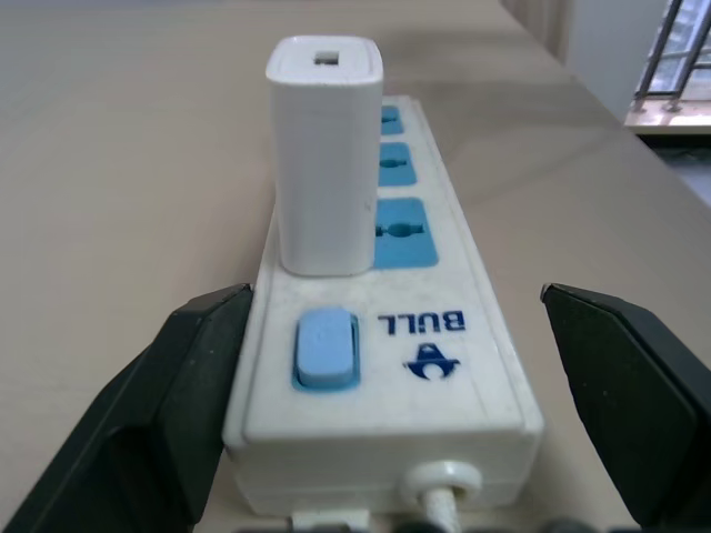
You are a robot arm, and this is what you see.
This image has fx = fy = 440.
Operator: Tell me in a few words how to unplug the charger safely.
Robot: Grip its body and pull straight up.
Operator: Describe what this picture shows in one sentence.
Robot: A white power strip with blue sockets and a white charger plugged into it lies on a plain table between two black gripper fingers.
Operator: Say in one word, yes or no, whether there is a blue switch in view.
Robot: Yes
Operator: Find the depth of the white charger at (323, 154). Answer in cm.
Robot: 8.8
